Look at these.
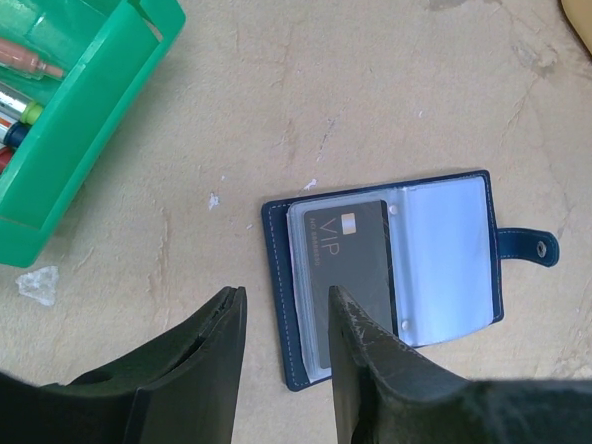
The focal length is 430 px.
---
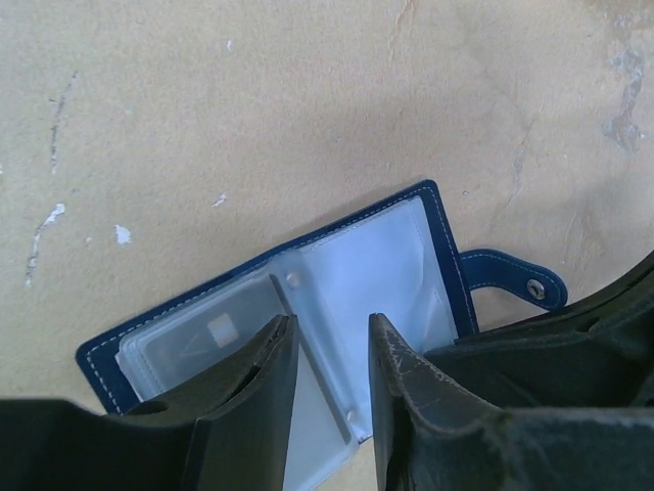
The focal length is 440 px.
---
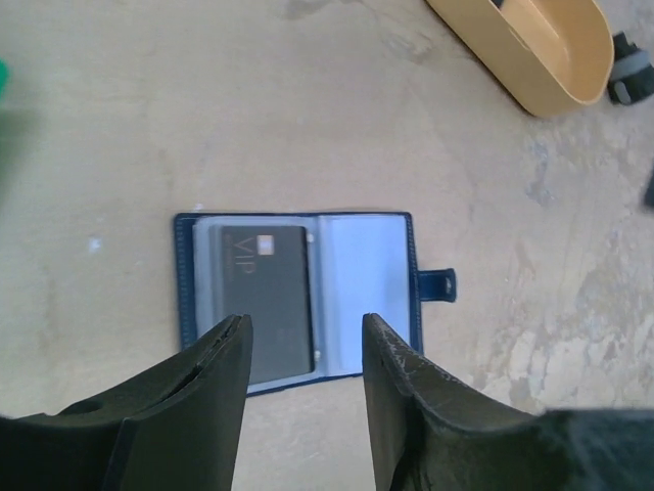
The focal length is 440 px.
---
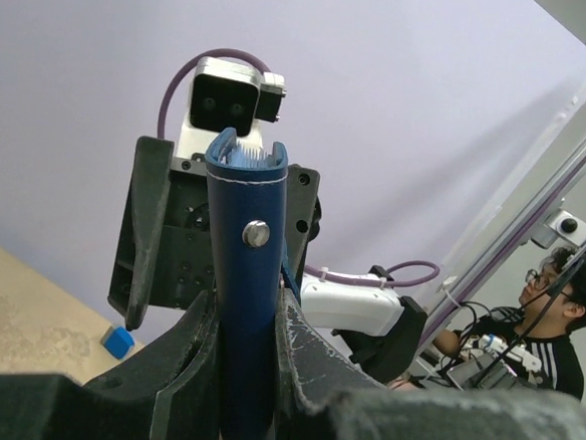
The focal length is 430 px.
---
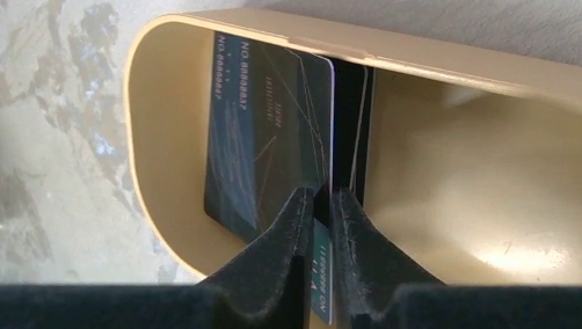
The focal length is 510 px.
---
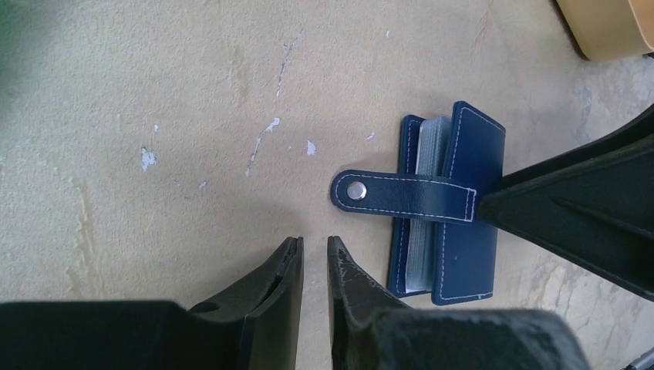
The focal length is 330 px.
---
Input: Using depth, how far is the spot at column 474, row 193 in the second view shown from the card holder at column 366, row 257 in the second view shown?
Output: 2.7 inches
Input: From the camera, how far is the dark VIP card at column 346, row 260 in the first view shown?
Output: 9.2 inches
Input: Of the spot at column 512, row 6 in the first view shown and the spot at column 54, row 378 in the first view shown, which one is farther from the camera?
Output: the spot at column 512, row 6 in the first view shown
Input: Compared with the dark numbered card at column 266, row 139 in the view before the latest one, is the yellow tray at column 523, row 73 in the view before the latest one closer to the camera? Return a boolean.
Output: true
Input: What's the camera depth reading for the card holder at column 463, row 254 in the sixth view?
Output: 6.9 inches
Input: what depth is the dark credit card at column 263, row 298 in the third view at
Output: 9.5 inches
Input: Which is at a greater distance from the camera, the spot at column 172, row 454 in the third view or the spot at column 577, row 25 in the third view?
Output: the spot at column 577, row 25 in the third view
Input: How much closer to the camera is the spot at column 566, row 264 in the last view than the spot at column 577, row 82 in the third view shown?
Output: 3.6 inches
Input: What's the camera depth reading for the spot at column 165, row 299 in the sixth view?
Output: 5.2 inches
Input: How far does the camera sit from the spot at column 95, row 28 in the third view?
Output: 8.9 inches
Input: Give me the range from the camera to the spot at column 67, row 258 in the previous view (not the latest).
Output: 15.9 inches
